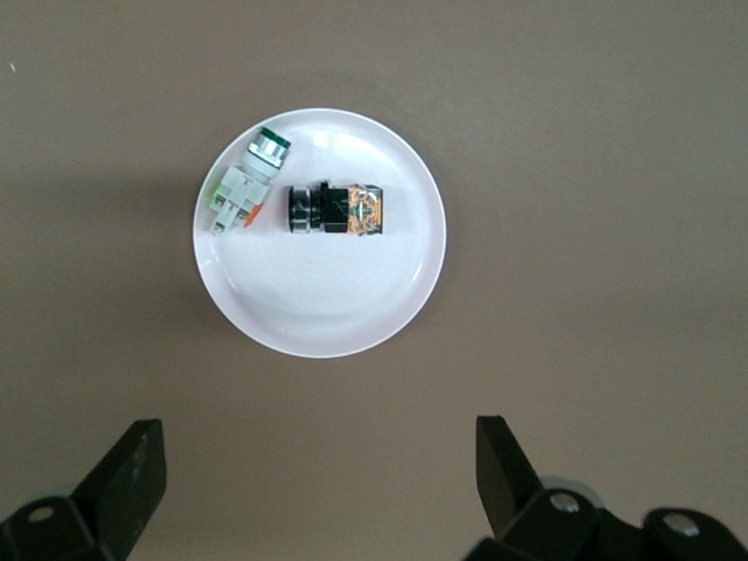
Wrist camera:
Would you say the plate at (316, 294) is left or right of the gripper? Answer in a sentence.
Answer: Horizontally, the plate is offset from the gripper to the left.
How much does the wrist need to advance for the fingertips to be even with the plate? Answer in a sentence.
Answer: Measured along the approach axis, the fingertips are short of the plate by 24.7 centimeters.
